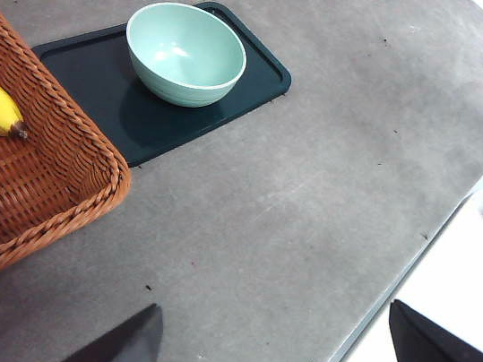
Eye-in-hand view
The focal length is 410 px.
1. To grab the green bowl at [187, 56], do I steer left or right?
left
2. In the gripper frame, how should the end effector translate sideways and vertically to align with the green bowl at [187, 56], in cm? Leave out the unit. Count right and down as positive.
[-10.6, -7.9]
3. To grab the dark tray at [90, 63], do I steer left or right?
left
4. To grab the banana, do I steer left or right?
left
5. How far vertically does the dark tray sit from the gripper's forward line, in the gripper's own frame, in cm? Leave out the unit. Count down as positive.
-7.1
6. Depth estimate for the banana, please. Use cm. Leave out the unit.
32.2
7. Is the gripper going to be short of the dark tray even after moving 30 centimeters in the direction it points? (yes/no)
yes
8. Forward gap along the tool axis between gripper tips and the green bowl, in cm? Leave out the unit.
40.6
